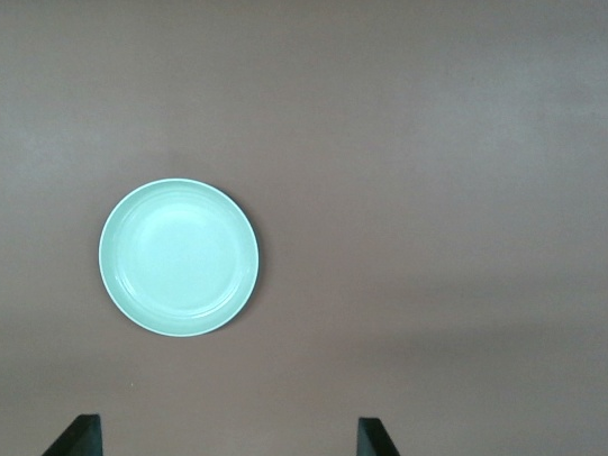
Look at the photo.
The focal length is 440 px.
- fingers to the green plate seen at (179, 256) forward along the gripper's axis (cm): 40
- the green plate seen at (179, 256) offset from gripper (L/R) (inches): left 4
